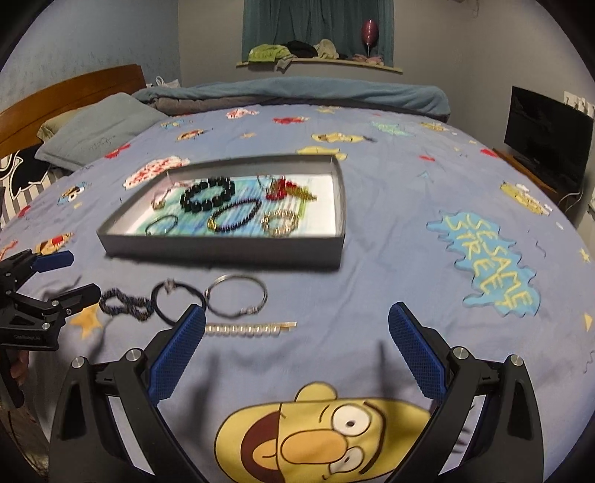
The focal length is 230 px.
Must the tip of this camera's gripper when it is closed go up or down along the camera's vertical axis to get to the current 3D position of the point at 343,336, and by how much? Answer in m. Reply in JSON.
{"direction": "down", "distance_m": 0.025}

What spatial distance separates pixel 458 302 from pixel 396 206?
144 millimetres

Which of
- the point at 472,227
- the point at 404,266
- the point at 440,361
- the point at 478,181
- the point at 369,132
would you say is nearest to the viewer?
the point at 440,361

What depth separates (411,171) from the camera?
349mm

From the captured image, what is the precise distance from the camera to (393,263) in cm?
19.0

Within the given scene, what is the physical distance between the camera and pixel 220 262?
0.20m

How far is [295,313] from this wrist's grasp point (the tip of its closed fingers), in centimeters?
3.1

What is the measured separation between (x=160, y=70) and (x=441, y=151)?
2.32 metres

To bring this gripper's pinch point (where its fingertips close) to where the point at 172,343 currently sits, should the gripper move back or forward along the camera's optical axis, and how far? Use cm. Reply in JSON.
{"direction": "back", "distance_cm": 5.4}

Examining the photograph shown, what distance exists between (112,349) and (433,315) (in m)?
0.26

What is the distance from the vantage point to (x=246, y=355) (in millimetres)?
131

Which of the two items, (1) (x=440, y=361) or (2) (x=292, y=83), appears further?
(2) (x=292, y=83)

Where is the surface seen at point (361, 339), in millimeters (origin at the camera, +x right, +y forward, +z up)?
(43, 136, -63)

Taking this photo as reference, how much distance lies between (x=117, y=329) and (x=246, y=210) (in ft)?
0.65

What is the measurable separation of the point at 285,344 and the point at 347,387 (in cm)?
4.9

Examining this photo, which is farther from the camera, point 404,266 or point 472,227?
point 472,227

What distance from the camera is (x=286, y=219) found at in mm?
251

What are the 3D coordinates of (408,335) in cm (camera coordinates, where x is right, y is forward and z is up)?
(5.1, 8.7, -4.1)

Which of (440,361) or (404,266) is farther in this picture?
(404,266)

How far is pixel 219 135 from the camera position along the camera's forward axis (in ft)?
1.95

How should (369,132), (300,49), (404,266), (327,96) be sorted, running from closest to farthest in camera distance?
(404,266) < (369,132) < (327,96) < (300,49)

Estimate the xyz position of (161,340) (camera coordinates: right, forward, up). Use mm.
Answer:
(-54, 75, -39)

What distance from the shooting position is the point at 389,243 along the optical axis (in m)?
0.21

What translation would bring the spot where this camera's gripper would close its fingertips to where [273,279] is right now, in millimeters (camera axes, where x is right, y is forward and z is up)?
(-19, 55, 7)

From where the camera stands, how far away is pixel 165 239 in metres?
0.19

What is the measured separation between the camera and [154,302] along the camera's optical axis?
0.17 m

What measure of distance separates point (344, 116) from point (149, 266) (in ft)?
2.64
